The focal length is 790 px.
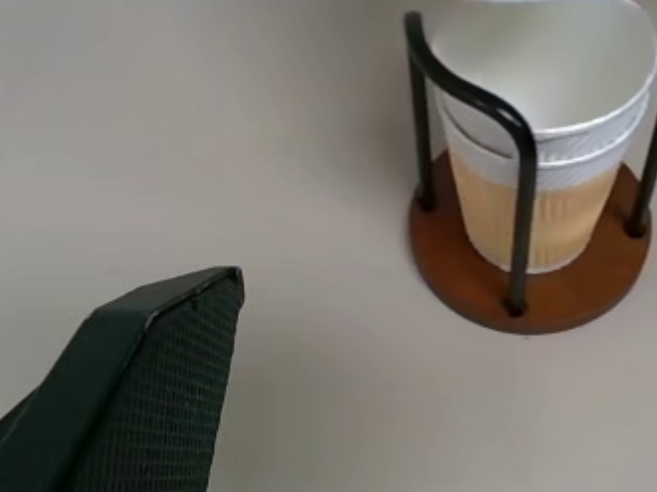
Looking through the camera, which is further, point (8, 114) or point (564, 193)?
point (8, 114)

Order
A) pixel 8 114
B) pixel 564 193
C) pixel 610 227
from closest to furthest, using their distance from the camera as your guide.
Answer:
pixel 564 193 → pixel 610 227 → pixel 8 114

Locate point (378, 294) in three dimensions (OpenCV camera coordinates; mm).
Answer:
(21, 20, 325)

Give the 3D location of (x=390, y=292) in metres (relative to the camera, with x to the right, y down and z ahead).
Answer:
(0.026, 0.019, 0.325)

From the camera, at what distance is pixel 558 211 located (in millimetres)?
255

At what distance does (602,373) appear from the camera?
0.962 feet

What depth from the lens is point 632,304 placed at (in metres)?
0.304

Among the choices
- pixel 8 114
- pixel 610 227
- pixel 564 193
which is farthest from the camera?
pixel 8 114

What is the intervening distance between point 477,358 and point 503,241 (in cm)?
5.1

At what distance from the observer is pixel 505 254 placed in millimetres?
294

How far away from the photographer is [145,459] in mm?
75

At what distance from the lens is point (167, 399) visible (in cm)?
8.1

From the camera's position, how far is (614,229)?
1.017ft

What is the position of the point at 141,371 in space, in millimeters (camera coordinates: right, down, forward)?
(-17, 12, 75)

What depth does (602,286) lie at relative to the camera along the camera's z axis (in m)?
0.299

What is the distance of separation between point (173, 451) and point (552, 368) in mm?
241

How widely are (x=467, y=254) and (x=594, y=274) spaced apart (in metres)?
0.051

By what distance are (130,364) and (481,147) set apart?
17.9 centimetres

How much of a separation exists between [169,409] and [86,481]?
1.6 cm

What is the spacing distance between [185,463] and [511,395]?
0.229 meters

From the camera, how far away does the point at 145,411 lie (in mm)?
75
